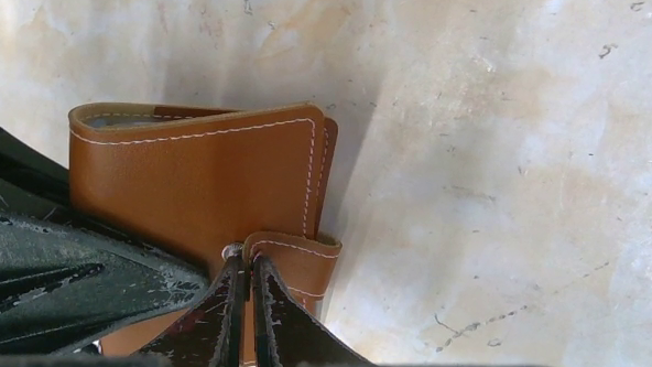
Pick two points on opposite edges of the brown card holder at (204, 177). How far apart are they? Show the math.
True size ≈ 7.3 cm
Edges: (78, 208), (321, 208)
Apparent size = 321 − 78 = 243 px
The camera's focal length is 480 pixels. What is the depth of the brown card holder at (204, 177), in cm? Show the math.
Distance from the camera = focal length × true size / apparent size = 480 × 7.3 / 243 = 14.4 cm
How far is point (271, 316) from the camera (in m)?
0.096
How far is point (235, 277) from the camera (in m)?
0.122
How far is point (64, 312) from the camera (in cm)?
14.0
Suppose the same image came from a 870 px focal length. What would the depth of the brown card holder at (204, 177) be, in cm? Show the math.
Distance from the camera = focal length × true size / apparent size = 870 × 7.3 / 243 = 26.1 cm
